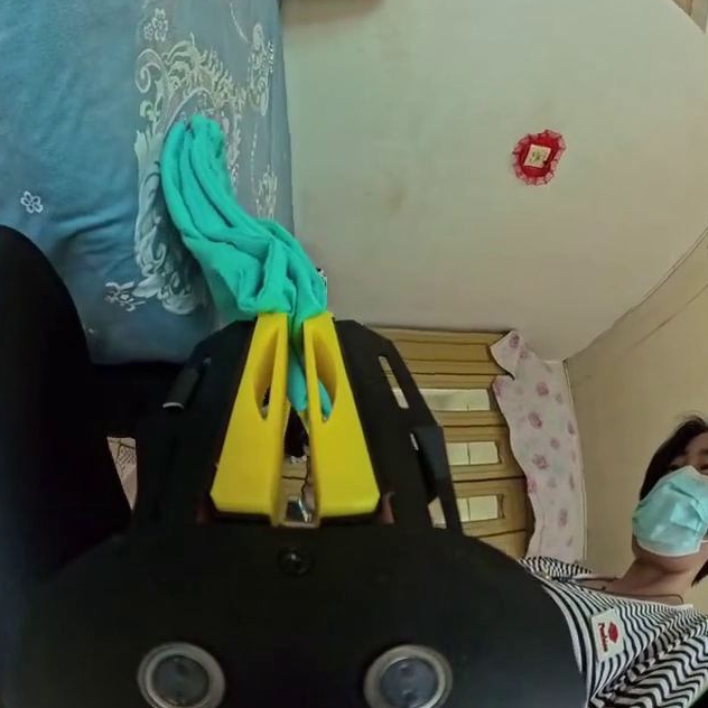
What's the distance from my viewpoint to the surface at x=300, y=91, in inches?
Roughly 34.8 inches from the viewpoint.
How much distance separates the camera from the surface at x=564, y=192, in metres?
1.284 metres, roughly.
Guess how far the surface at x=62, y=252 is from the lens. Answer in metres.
Around 0.199 metres.
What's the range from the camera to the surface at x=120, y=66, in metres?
Maybe 0.141 metres.
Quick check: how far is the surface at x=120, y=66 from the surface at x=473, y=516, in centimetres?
Straight line: 243.9 centimetres.
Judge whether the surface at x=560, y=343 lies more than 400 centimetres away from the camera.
no
